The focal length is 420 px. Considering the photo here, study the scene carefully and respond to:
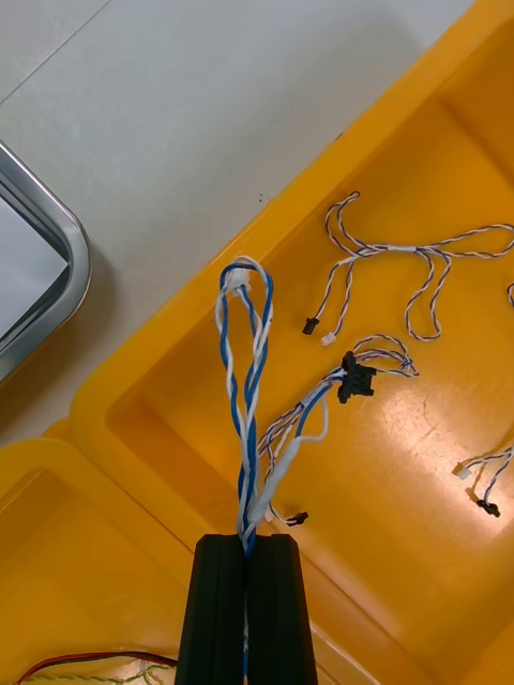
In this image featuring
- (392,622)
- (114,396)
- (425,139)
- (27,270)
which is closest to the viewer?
(114,396)

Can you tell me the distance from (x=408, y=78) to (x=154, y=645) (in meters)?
0.35

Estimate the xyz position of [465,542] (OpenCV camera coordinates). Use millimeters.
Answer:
(148, 137, 285)

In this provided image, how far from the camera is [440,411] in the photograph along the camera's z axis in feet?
0.91

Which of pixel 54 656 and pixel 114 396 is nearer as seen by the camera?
pixel 114 396

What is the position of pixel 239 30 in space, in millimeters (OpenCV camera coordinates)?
(-5, -185, 248)

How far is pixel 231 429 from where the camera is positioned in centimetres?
26.3

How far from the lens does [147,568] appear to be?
0.26 meters

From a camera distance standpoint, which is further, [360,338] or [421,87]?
[360,338]

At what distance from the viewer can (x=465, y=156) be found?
10.47 inches

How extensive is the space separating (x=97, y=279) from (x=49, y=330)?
0.158ft

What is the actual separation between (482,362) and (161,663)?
0.925 feet

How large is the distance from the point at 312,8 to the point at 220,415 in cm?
25.3

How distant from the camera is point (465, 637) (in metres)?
0.29

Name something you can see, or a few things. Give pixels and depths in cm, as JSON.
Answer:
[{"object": "yellow bin", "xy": [429, 138], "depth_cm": 26.3}]

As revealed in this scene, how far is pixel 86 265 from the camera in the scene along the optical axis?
0.704ft

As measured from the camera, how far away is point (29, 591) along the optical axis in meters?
0.25

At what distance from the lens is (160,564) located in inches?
7.76
